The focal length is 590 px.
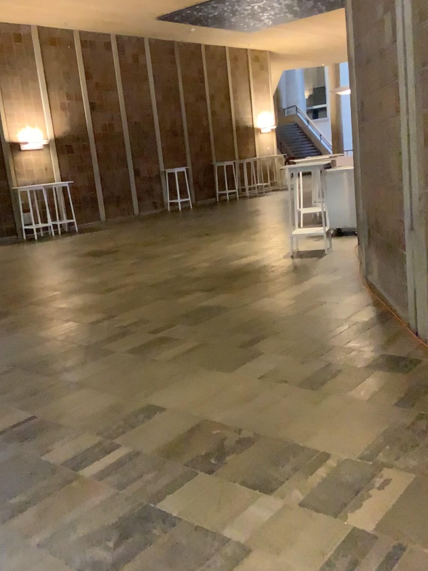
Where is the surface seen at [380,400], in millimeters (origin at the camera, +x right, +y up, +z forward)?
(920, -633, 3328)

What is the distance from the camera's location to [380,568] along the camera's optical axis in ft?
6.78

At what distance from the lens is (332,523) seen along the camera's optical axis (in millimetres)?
2324

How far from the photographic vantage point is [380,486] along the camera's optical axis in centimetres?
253

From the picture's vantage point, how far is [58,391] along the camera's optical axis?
3924 mm

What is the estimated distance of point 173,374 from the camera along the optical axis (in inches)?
159

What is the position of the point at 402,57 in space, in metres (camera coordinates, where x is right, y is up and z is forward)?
(1.19, 1.43, 3.71)

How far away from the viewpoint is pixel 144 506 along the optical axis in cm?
255

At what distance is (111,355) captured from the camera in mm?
4557

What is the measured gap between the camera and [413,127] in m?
3.75

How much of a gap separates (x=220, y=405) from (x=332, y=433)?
2.40 ft

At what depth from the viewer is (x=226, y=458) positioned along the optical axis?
2.88m

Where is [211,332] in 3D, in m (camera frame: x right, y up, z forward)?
(-0.02, -0.39, 4.88)

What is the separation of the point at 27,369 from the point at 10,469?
1518mm

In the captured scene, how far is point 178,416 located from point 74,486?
80cm
